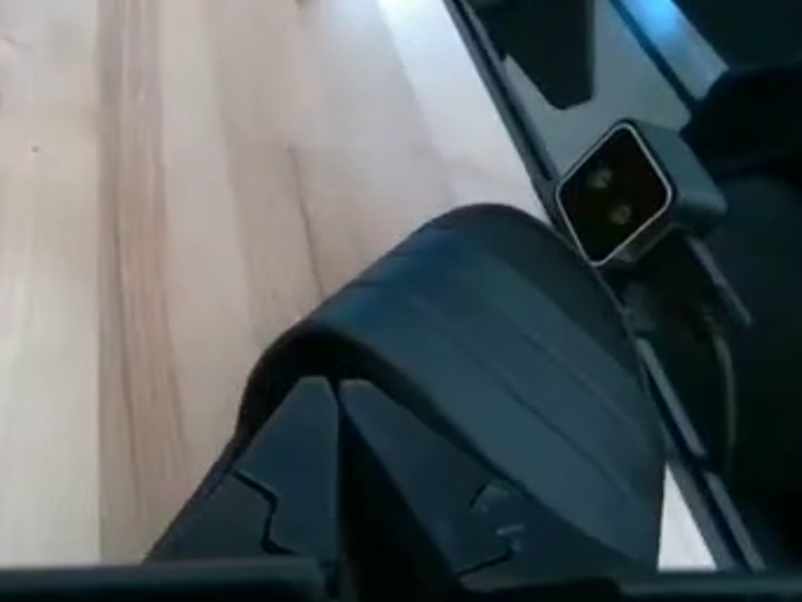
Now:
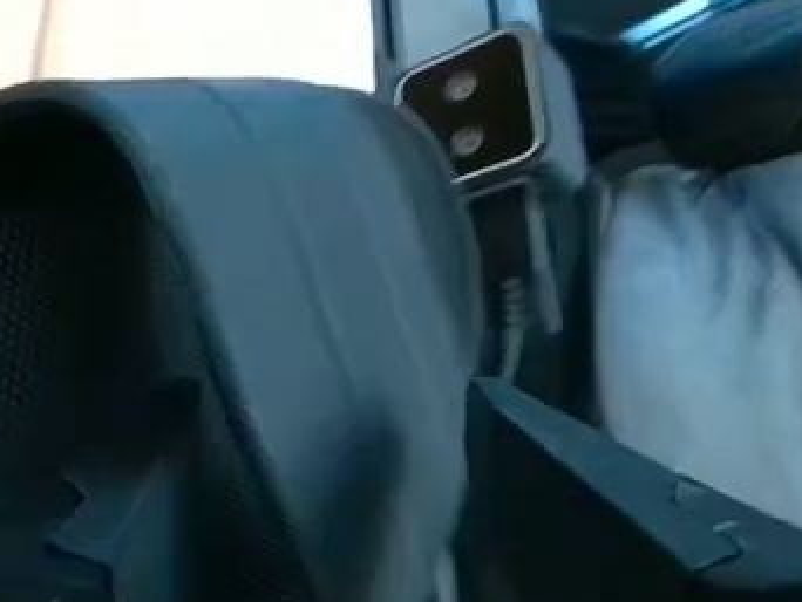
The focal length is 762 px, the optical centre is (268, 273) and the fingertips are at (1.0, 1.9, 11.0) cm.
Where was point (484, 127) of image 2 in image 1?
[627, 201]
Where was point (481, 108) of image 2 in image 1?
[621, 189]
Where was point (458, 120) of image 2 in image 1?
[607, 201]
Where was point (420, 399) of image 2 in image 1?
[603, 410]
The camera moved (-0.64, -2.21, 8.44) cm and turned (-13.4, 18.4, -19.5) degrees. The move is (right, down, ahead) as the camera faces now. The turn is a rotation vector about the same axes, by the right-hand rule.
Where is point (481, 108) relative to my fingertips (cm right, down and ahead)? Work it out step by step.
In image 1: (621, 189)
Lens distortion: small
Corrected for the turn = (621, 189) rotated by (13.4, -18.4, 19.5) degrees = (401, 98)
Parallax in x = 401 - 481 = -80 px
Pixels from centre = 401 - 268 = 133 px
Depth = (focal length * move right - pixels from centre * move ahead) / parallax = (762 * (-0.64) - 133 * 8.44) / (-80) = (-487.68 - 1122.52) / (-80) = -1610.2 / (-80) = 20.1 cm
Right of the camera = (x - centre x) * depth / focal length = (481 - 268) * 20.1 / 762 = 5.6 cm
Down from the camera = (y - centre y) * depth / focal length = (108 - 273) * 20.1 / 762 = -4.4 cm
From the fingertips = (right, down, depth) - fingertips = (5.6, -4.4, 20.1) - (1.0, 1.9, 11.0) = (4.6, -6.3, 9.1) cm
Between the fingers? no
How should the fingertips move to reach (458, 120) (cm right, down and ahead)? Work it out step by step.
In image 1: (607, 201)
Lens distortion: small
Corrected for the turn = (607, 201) rotated by (13.4, -18.4, 19.5) degrees = (386, 104)
Parallax in x = 386 - 458 = -72 px
Pixels from centre = 386 - 268 = 118 px
Depth = (focal length * move right - pixels from centre * move ahead) / parallax = (762 * (-0.64) - 118 * 8.44) / (-72) = (-487.68 - 995.92) / (-72) = -1483.6 / (-72) = 20.6 cm
Right of the camera = (x - centre x) * depth / focal length = (458 - 268) * 20.6 / 762 = 5.1 cm
Down from the camera = (y - centre y) * depth / focal length = (120 - 273) * 20.6 / 762 = -4.1 cm
From the fingertips = (right, down, depth) - fingertips = (5.1, -4.1, 20.6) - (1.0, 1.9, 11.0) = (4.1, -6.0, 9.6) cm
Between the fingers? no
